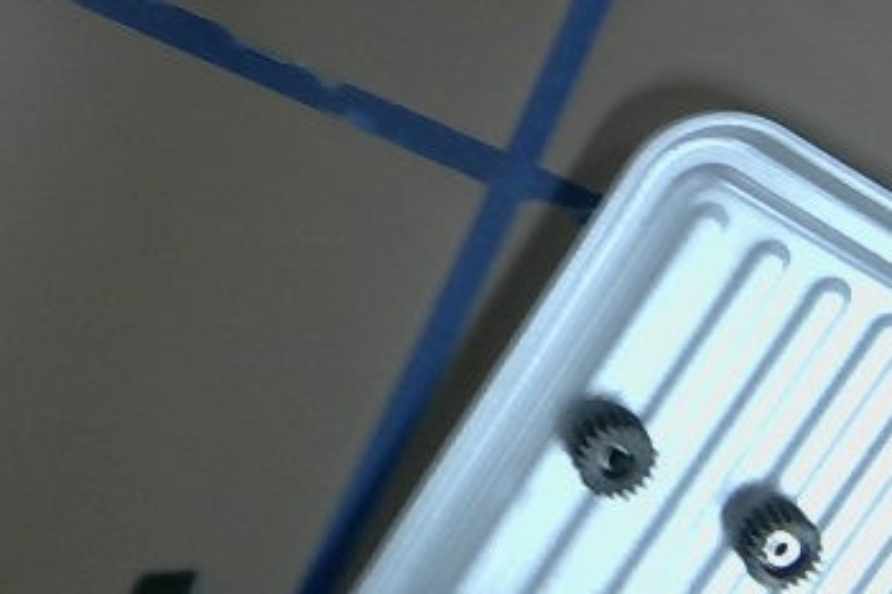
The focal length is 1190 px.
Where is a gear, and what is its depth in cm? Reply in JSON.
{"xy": [612, 452], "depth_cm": 31.8}
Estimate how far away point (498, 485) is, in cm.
32.4
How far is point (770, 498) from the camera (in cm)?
32.8
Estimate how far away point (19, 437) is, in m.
0.32
